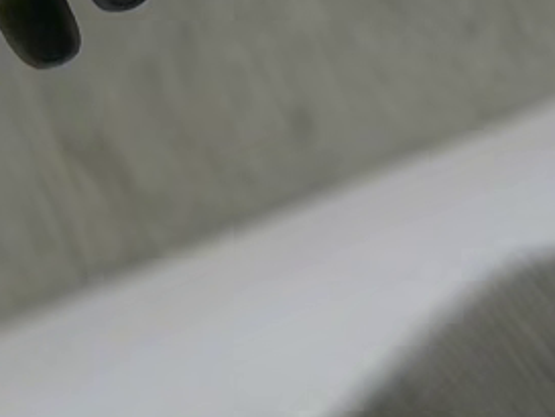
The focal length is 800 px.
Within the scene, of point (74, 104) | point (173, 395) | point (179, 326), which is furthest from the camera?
point (74, 104)

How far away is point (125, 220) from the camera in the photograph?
26.01 inches

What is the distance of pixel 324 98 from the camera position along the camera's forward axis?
2.362 feet

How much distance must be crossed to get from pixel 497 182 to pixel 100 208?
0.311 metres

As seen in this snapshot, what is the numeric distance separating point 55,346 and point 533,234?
1.050 feet

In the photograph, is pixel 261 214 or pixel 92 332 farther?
pixel 261 214

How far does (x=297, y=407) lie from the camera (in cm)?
35.5

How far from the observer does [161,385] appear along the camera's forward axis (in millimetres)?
430

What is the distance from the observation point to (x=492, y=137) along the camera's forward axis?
0.757m

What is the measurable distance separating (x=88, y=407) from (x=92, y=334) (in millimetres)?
124

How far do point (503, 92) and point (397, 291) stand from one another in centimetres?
42.2

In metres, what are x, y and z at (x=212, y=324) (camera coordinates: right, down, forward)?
(-0.039, 0.071, 0.494)

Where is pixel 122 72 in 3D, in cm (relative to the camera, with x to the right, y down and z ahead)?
(-11.9, -10.6, 64.8)

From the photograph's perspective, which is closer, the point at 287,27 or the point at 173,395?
the point at 173,395

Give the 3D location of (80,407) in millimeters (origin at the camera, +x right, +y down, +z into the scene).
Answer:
(-104, 107, 434)

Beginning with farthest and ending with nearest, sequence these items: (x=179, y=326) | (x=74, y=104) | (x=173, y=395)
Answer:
(x=74, y=104)
(x=179, y=326)
(x=173, y=395)

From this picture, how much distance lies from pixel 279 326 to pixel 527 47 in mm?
492

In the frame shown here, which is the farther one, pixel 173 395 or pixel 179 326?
pixel 179 326

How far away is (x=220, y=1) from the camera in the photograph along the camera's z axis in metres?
0.674

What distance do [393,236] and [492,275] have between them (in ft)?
0.421

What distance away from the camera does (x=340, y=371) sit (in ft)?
1.231

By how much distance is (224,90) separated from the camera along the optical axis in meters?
0.682

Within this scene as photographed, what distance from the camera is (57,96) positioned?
0.631 m
